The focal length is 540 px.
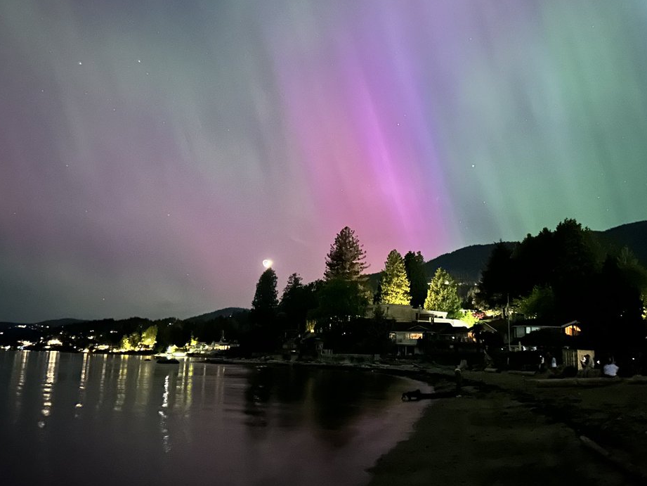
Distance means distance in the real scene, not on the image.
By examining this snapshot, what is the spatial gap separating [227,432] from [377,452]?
1011 centimetres

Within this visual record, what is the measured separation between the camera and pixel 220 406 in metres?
40.1

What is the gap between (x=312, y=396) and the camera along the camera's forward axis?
4657 cm

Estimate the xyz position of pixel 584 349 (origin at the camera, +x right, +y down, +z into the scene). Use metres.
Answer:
(21.57, 8.81, 43.61)

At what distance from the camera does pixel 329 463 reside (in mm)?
18740

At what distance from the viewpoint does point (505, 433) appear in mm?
18645

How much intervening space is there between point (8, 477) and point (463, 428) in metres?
16.5

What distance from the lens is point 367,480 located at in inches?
599

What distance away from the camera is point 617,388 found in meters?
25.4

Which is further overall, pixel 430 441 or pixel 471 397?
pixel 471 397

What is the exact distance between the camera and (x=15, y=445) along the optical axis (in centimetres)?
2491

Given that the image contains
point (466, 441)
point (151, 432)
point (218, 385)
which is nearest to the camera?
point (466, 441)

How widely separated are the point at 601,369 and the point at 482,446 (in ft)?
81.9

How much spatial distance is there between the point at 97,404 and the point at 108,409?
4640mm

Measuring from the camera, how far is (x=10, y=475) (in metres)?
19.1

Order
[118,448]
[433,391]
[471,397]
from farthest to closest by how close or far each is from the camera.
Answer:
[433,391]
[471,397]
[118,448]

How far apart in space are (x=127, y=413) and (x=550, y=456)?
97.6 feet

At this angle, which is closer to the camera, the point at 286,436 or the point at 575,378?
the point at 286,436

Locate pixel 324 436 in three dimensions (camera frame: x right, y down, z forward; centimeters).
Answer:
(6, 883, 2471)

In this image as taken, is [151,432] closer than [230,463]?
No

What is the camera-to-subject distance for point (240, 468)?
18867 millimetres

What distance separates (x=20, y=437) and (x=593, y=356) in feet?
135

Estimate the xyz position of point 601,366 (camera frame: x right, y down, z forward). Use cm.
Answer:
(2205, 977, 4173)
